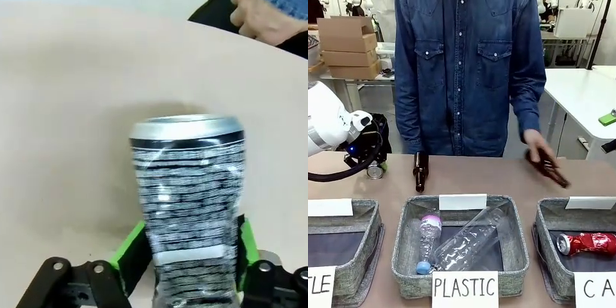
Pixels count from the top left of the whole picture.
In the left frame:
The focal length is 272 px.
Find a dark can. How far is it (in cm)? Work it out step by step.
Pixel: (191, 207)
Opposite edges: (145, 223), (236, 219)
Span in the image = √((236 - 145)² + (223 - 219)²) = 91 px
True span ≈ 4.3 cm
Depth = focal length · true span / span in the image = 272 · 4.3 / 91 = 12.9 cm
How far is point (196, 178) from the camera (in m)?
0.115
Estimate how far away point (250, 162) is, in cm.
16.1
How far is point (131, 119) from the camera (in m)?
0.139
